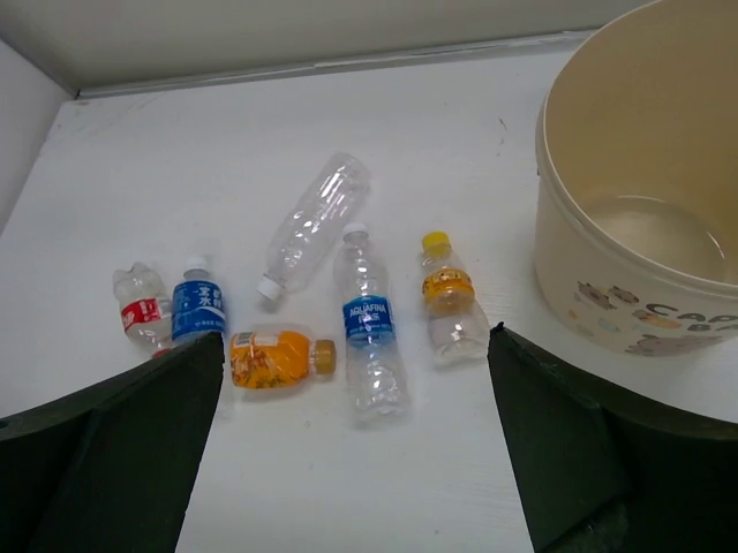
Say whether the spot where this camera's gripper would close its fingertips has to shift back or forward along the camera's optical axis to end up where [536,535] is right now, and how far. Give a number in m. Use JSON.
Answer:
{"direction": "back", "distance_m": 0.042}

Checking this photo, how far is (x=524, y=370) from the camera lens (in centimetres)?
11.3

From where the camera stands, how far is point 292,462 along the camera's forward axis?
512 mm

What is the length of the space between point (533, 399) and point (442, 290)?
38.5 centimetres

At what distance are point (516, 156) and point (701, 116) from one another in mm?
215

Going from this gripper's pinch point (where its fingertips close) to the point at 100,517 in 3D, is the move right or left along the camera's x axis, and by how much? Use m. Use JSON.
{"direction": "left", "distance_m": 0.044}

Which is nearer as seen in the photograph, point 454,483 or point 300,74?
point 454,483

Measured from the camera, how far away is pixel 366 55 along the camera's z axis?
0.737m

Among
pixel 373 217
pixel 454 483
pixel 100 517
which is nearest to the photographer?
pixel 100 517

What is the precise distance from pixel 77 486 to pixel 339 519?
0.458 metres

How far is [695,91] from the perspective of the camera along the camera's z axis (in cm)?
38.2

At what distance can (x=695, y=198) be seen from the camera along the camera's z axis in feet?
1.565

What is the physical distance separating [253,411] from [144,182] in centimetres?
43.8

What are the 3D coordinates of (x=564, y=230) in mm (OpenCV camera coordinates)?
(141, -36, 332)

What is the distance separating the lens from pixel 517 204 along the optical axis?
561 mm

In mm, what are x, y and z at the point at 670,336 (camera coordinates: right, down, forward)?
(236, 45, 356)

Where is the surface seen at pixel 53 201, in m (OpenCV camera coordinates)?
(-0.550, -0.137, 0.781)

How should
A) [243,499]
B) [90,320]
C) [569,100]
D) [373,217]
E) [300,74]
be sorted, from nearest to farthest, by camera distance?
[569,100], [243,499], [373,217], [90,320], [300,74]

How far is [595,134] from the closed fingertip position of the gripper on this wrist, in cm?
36.4

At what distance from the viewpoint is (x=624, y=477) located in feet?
0.224

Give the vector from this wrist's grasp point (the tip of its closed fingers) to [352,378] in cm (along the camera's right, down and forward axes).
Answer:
(-1.6, 9.4, 37.3)

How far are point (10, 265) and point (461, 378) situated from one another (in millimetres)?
752

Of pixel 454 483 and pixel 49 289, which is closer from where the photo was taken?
pixel 454 483

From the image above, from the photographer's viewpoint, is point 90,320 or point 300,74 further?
point 300,74

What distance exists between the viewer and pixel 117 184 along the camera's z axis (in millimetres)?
756

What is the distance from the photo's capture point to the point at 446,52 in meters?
0.689

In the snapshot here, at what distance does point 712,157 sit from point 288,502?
21.87 inches
